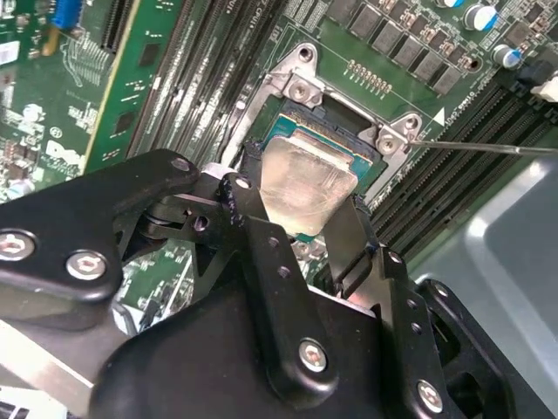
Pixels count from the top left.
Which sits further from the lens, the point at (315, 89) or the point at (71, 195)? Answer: The point at (315, 89) sits farther back.
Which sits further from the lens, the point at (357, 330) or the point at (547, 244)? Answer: The point at (547, 244) sits farther back.
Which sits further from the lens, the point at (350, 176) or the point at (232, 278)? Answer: The point at (350, 176) sits farther back.
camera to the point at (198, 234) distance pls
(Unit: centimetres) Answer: 10.5 centimetres, roughly.
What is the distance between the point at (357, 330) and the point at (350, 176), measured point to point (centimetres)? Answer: Estimated: 7.5 centimetres.
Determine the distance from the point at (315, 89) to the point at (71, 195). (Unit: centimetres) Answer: 10.2 centimetres
